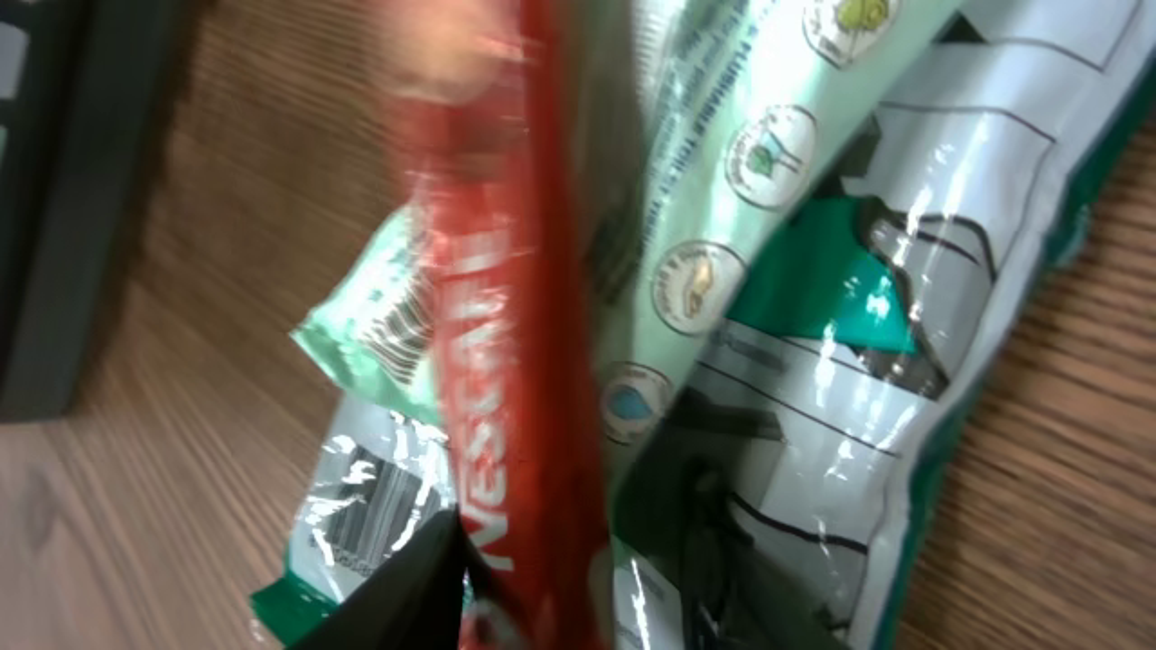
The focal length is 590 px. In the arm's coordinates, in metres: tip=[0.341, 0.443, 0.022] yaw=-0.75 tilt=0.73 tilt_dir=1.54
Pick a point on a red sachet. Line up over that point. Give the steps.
Red sachet: pixel (522, 325)
Going straight down, the gripper lands at: (571, 538)
Offset right in the image ≈ 0.008 m, after correcting for the viewing angle (in raw pixels, the point is left of the landing spot)
Offset up in the image ≈ 0.033 m
Image right, in the arm's axes = (cos(yaw), sin(yaw)) = (cos(-0.75), sin(-0.75)) = (0.732, -0.682)
Image up, in the arm's axes = (-sin(yaw), cos(yaw)) = (0.682, 0.732)
Move = offset right × image right + offset up × image up = 0.008 × (0.732, -0.682) + 0.033 × (0.682, 0.732) = (0.028, 0.019) m
New position = tip + move = (0.341, 0.443) + (0.028, 0.019) = (0.369, 0.462) m
Distance to move = √(0.028² + 0.019²) = 0.034 m
Lined up before the move (within 0.02 m)? 0.034 ≥ 0.02, so no
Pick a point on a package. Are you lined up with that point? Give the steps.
Package: pixel (849, 271)
Going straight down, the gripper lands at: (571, 538)
Offset right in the image ≈ 0.042 m
Offset up in the image ≈ 0.042 m
Image right, in the arm's axes = (cos(yaw), sin(yaw)) = (cos(-0.75), sin(-0.75)) = (0.732, -0.682)
Image up, in the arm's axes = (-sin(yaw), cos(yaw)) = (0.682, 0.732)
Move = offset right × image right + offset up × image up = 0.042 × (0.732, -0.682) + 0.042 × (0.682, 0.732) = (0.059, 0.002) m
New position = tip + move = (0.341, 0.443) + (0.059, 0.002) = (0.400, 0.445) m
Distance to move = √(0.059² + 0.002²) = 0.059 m
Lined up (within 0.02 m)? 0.059 ≥ 0.02, so no
